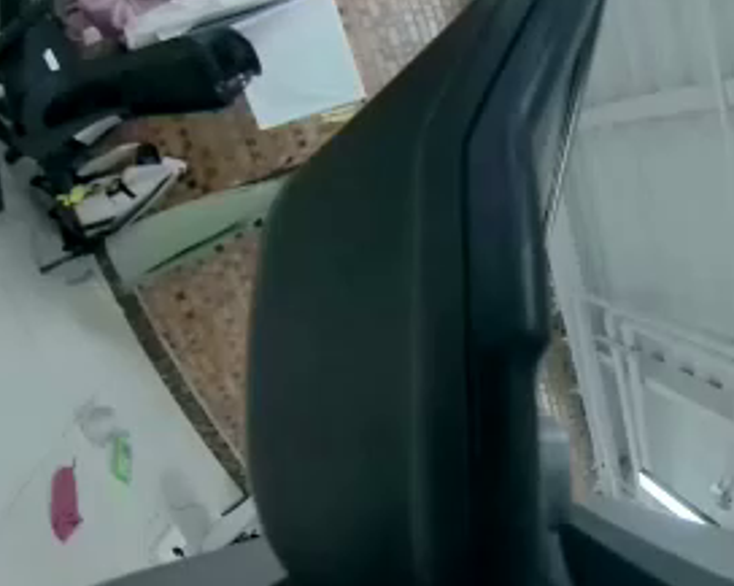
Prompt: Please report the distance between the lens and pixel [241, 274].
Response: 230.8 centimeters

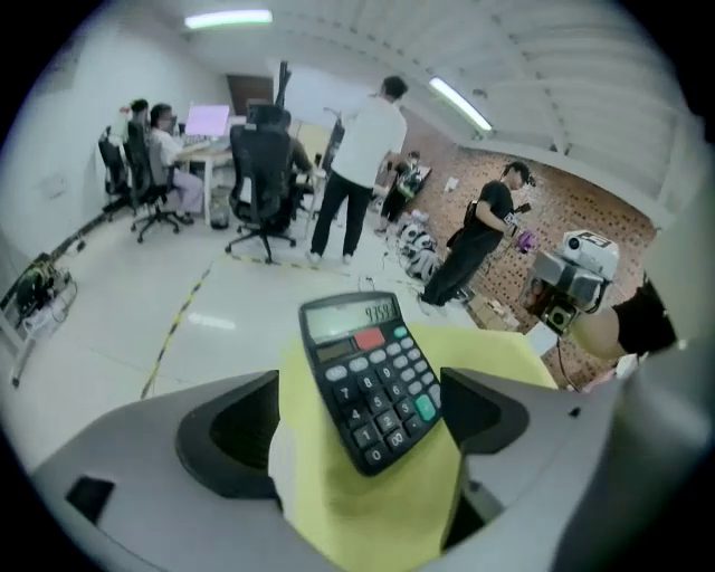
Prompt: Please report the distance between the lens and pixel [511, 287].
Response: 193.7 centimeters

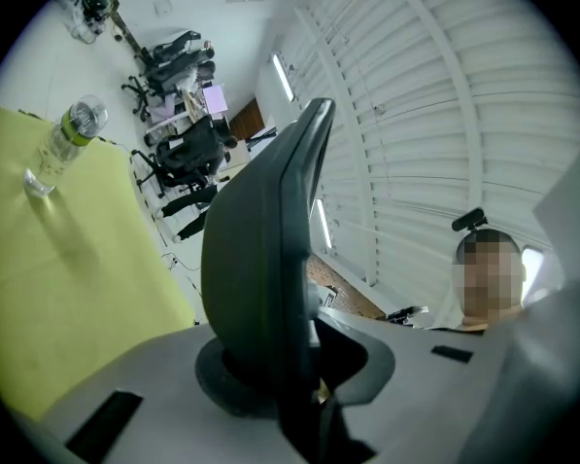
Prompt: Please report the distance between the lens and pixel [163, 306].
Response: 32.6 centimeters

